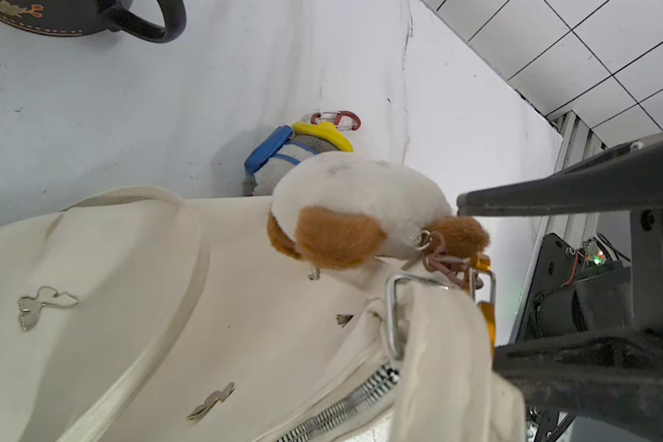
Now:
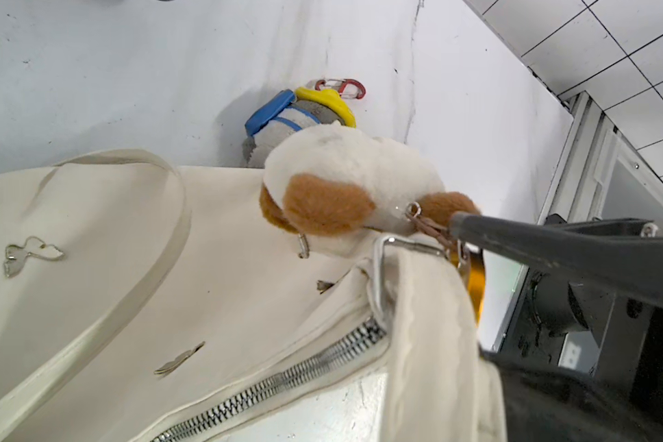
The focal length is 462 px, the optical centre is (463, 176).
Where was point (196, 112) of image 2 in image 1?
[193, 152]
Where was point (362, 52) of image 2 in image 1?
[355, 84]
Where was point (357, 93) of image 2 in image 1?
[353, 125]
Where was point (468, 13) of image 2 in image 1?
[456, 40]
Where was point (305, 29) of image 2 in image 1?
[298, 64]
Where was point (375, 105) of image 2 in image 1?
[371, 136]
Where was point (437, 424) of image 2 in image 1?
moved
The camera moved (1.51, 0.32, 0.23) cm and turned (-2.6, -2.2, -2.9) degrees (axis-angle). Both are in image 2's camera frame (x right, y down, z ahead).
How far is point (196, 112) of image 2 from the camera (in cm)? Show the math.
In image 1: (193, 152)
Lens distortion: small
With the camera's turn undone = (193, 152) rotated by (2.6, 2.2, 2.9) degrees = (217, 119)
Disparity in x = 217 - 196 = 21 px
Pixels from centre = 217 - 463 = -246 px
Depth = (focal length * move right - pixels from centre * move ahead) / disparity = (462 * 1.51 - (-246) * 0.23) / 21 = (697.62 - (-56.58)) / 21 = 754.2 / 21 = 35.9 cm
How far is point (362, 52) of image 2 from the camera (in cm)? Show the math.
In image 1: (355, 84)
Lens distortion: small, but non-square pixels can throw off triangulation
Depth by eye ~ 46.8 cm
